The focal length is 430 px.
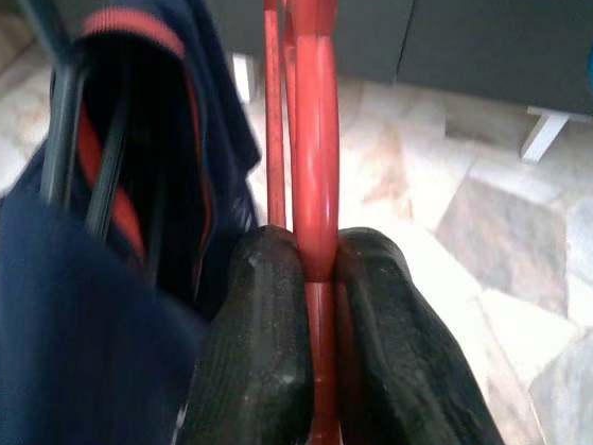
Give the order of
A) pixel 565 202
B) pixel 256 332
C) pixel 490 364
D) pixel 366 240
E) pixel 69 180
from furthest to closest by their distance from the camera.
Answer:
pixel 565 202, pixel 490 364, pixel 69 180, pixel 366 240, pixel 256 332

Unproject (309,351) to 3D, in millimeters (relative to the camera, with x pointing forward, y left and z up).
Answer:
(61, -2, -18)

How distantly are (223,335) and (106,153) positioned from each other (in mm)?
113

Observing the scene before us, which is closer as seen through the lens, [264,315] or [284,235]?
[264,315]

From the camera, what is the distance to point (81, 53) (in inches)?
5.26

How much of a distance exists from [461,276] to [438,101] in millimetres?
472

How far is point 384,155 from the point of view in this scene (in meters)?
1.024

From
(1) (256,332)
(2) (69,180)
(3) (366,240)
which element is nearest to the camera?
(1) (256,332)

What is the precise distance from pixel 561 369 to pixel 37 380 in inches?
35.84

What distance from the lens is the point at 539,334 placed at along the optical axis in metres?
0.825

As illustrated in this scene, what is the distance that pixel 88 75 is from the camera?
0.138 metres

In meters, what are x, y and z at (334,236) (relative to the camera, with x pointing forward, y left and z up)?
(0.087, -0.008, -0.003)

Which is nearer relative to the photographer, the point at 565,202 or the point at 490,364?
the point at 490,364

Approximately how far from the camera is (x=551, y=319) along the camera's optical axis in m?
0.838

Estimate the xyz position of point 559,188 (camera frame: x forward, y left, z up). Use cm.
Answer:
(97.1, -58.2, 7.6)

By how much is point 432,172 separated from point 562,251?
30.7 centimetres

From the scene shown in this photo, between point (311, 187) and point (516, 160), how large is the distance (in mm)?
1058

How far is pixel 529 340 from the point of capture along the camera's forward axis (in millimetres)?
818

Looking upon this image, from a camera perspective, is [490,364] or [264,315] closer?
[264,315]

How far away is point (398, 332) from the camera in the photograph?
2.41 inches

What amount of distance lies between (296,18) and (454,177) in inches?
38.34

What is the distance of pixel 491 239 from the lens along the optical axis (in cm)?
91.6

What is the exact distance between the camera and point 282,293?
66 millimetres
